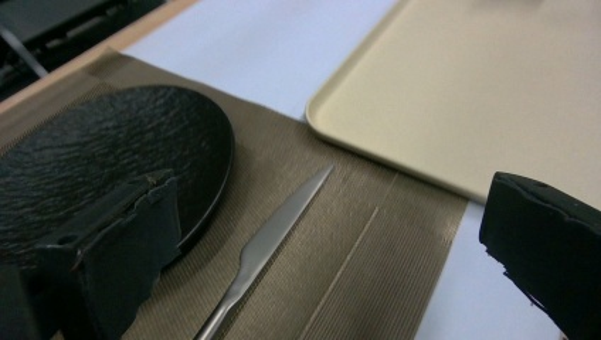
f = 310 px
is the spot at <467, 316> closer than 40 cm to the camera Yes.
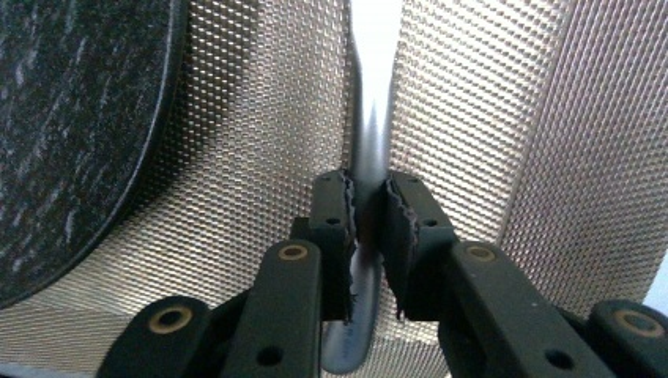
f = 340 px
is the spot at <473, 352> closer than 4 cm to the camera No.
